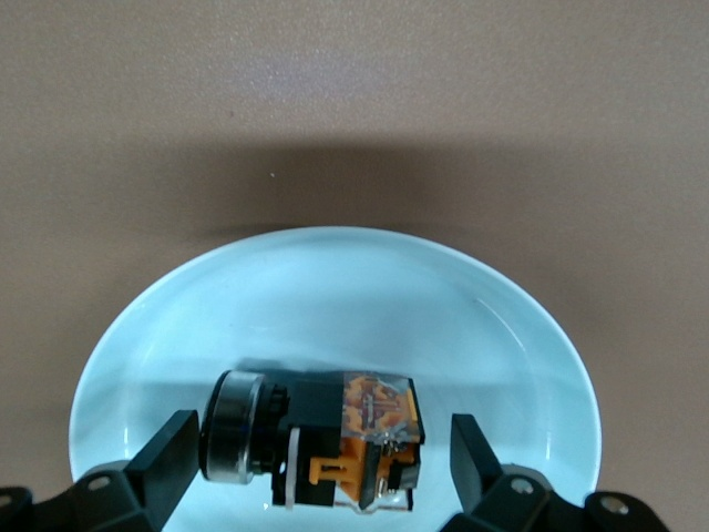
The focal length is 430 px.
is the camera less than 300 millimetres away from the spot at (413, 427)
Yes.

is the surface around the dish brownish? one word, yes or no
Yes

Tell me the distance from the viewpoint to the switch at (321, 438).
Estimated at 125 millimetres.

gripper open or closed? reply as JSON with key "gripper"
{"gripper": "open"}

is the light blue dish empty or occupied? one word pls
Occupied

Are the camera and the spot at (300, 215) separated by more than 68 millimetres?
Yes.

